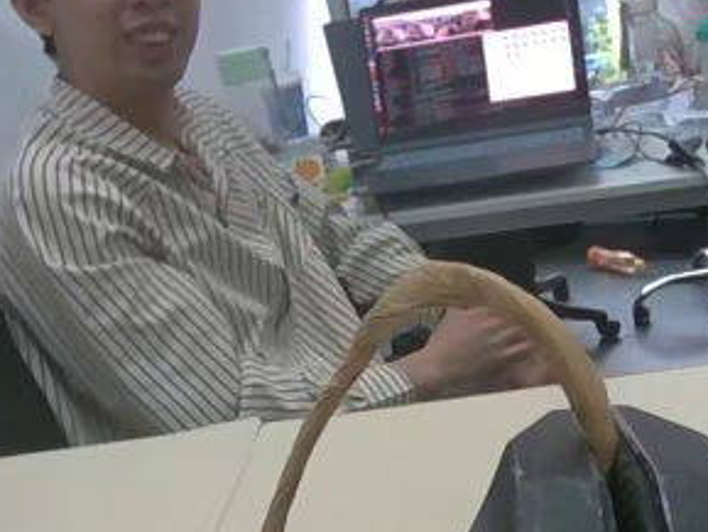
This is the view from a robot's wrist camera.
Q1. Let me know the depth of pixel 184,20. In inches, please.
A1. 38.8

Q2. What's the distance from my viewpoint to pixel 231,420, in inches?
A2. 36.2

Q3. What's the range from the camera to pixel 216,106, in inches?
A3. 45.7

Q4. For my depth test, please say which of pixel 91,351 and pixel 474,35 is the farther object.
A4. pixel 474,35

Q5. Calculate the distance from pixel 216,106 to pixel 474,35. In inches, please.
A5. 16.1

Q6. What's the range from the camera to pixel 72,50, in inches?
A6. 38.7

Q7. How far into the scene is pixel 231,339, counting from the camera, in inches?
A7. 37.2

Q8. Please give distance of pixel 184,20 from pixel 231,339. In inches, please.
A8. 12.2

